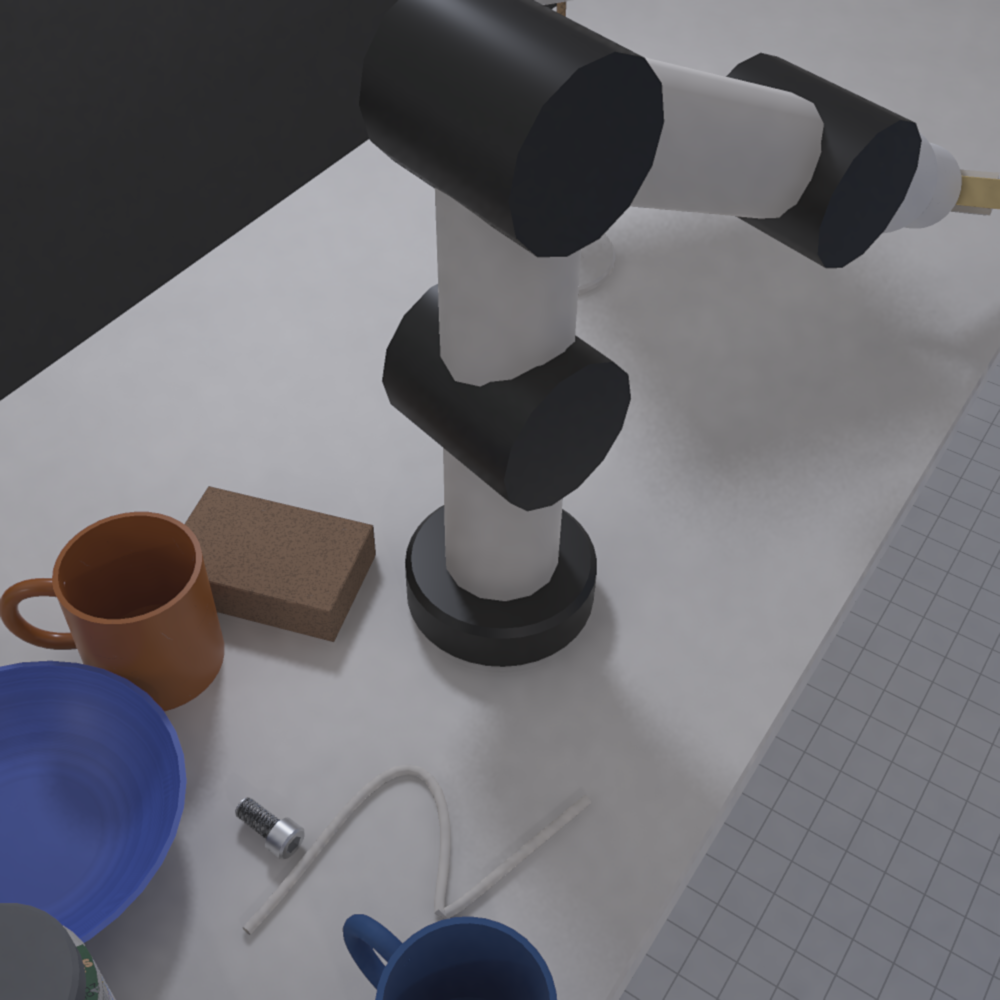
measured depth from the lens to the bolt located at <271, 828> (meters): 0.621
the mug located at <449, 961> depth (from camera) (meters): 0.542
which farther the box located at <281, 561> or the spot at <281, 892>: box located at <281, 561>
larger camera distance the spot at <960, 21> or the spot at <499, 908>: spot at <960, 21>
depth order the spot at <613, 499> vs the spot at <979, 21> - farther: spot at <979, 21>
